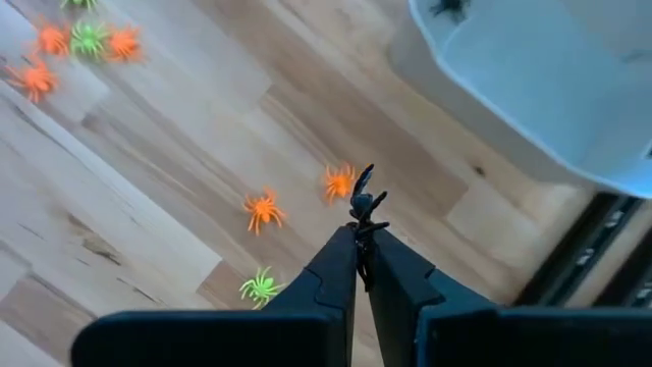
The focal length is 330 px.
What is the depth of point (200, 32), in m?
0.247
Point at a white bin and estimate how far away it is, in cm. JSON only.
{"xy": [535, 70], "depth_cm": 26.4}
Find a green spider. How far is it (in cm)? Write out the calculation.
Pixel: (87, 40)
Endpoints: (72, 36), (103, 43)
Size in pixels = sqrt((103 - 72)**2 + (43 - 36)**2) = 32 px
Physical size ~ 2.2 cm
Distance = focal length * physical size / size in pixels = 330 * 2.2 / 32 = 22.7 cm
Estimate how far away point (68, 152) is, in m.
0.239
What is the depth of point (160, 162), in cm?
24.4
